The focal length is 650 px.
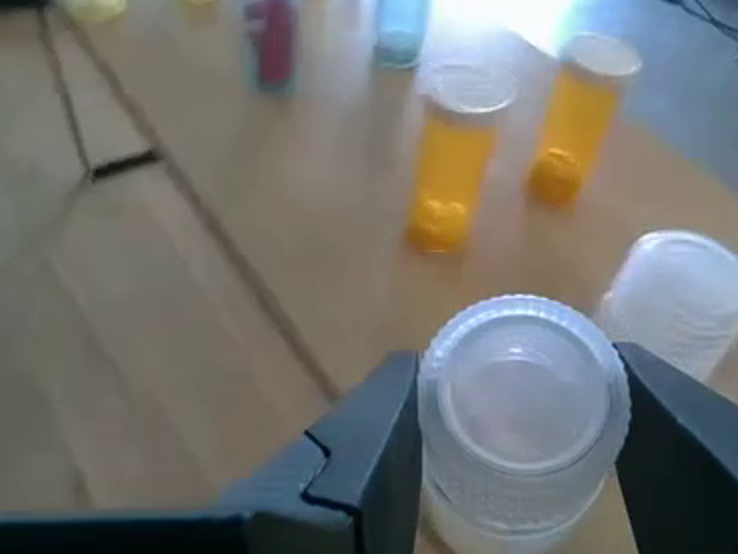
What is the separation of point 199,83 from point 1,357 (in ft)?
0.598

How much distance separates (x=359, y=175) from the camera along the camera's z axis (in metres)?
0.247

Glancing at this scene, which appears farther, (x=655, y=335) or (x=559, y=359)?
(x=655, y=335)

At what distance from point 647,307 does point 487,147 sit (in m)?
0.074

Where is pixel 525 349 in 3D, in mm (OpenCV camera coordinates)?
(23, 11, 94)

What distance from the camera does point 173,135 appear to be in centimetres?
25.5

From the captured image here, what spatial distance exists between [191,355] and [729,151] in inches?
80.12

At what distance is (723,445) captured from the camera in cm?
6.6

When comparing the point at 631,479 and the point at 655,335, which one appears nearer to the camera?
the point at 631,479

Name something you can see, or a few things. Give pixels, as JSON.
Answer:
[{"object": "clear-capped bottle", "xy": [519, 417]}]

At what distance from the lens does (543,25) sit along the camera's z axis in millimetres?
2333

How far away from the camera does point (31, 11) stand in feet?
1.844

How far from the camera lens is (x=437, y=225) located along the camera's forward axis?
0.219 m

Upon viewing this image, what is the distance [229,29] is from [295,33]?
61 mm

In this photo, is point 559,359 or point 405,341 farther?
point 405,341

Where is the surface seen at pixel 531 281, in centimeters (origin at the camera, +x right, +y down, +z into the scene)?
(5.6, 0.1, 21.8)

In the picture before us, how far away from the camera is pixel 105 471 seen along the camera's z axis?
0.317 m

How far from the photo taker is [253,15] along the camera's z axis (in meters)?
0.253
